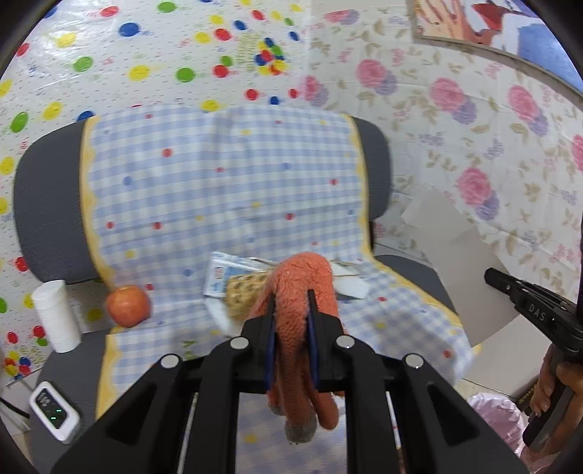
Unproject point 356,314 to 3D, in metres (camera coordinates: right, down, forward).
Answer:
(0.110, 0.113, 0.352)

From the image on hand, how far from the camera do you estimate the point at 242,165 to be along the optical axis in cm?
37.3

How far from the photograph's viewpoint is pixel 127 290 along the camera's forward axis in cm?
29.1

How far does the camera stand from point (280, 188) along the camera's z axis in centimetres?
41.4

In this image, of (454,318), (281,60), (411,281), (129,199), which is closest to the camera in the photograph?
(129,199)

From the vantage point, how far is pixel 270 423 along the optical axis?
0.178 m

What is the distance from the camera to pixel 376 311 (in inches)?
14.07

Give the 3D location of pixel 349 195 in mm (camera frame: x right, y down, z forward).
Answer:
(134, -115, 494)

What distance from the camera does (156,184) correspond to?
29.2 cm

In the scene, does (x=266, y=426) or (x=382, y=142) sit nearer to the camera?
(x=266, y=426)

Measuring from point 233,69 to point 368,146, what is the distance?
1.422ft

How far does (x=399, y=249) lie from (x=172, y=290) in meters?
0.663

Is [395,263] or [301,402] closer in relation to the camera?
[301,402]

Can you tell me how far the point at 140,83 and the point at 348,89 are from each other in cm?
62.6

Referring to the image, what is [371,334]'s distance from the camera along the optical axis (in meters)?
0.306

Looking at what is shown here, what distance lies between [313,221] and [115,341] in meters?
0.443

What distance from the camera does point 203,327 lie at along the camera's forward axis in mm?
305

